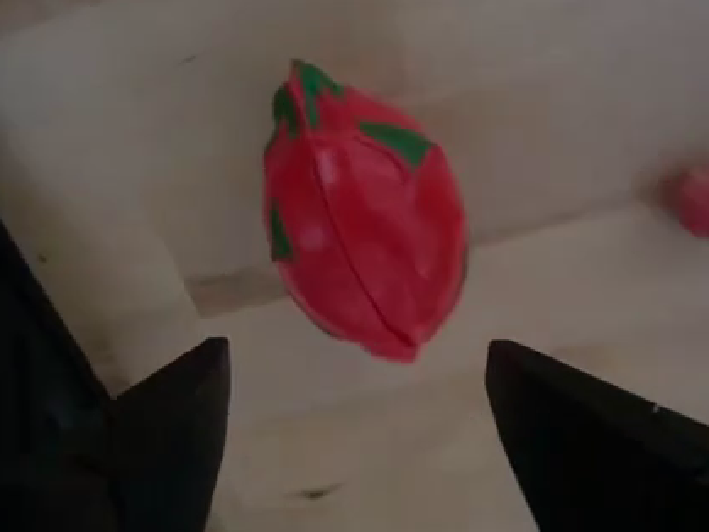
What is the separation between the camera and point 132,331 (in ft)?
0.553

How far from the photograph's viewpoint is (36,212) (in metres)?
0.146

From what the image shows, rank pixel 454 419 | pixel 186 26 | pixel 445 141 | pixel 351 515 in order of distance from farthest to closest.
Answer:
pixel 351 515 → pixel 454 419 → pixel 445 141 → pixel 186 26

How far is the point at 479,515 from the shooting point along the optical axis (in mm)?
229

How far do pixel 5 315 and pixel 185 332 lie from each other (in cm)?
5.1

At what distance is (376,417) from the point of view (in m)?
0.196

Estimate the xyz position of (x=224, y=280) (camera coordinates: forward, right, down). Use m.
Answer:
(0.163, -0.040, 0.004)

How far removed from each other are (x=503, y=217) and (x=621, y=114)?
39mm

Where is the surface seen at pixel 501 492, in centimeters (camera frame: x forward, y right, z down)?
(22.3, 5.9, 9.1)

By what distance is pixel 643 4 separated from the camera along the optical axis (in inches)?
5.38

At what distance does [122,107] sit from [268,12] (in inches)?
1.72

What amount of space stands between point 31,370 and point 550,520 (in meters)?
0.135

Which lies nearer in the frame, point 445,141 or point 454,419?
point 445,141

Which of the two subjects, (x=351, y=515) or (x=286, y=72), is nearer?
(x=286, y=72)

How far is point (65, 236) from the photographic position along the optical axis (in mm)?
150

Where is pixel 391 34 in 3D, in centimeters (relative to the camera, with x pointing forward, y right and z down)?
(13.4, 0.9, -5.6)

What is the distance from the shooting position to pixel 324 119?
10.6cm

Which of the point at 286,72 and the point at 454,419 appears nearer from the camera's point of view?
the point at 286,72

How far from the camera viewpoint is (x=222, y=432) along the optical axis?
0.317 ft

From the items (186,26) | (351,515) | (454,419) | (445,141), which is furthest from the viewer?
(351,515)

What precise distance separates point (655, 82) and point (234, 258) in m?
0.121

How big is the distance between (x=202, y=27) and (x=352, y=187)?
0.194ft

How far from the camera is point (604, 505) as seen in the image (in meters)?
0.073
